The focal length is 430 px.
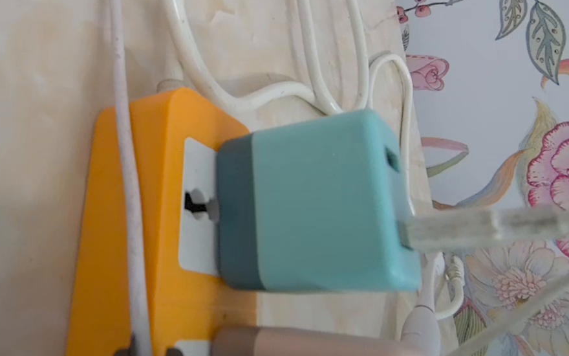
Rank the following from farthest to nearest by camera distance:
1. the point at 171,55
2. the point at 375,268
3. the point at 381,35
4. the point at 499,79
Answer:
the point at 499,79 > the point at 381,35 > the point at 171,55 > the point at 375,268

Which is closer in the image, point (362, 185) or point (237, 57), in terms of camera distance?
point (362, 185)

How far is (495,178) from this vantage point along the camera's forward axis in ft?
2.085

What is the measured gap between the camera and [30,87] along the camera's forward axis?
10.4 centimetres

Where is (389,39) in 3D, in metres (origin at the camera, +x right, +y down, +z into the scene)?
(0.108, -0.145, 0.525)

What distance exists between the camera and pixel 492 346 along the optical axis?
0.647 metres

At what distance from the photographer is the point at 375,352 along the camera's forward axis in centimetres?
10.7

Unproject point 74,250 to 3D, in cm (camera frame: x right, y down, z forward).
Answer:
(-5.8, 2.0, 11.4)

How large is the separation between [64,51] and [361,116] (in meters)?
0.084

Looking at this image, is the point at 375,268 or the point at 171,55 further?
the point at 171,55

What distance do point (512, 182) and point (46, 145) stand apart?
0.612 metres

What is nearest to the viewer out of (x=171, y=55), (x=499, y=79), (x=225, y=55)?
(x=171, y=55)

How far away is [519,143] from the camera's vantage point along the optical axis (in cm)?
62.5

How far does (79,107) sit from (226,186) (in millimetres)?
49

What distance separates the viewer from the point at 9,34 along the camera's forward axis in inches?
3.89

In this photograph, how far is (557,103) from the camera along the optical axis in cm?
61.0

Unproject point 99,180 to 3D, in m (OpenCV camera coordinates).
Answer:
(-0.050, 0.001, 0.112)

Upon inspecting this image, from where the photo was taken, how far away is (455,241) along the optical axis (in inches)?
4.47

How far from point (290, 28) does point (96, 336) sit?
0.725ft

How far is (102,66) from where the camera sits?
129 millimetres

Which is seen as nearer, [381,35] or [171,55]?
[171,55]

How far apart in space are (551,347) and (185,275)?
0.619m

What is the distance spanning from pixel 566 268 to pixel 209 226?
1.944 ft
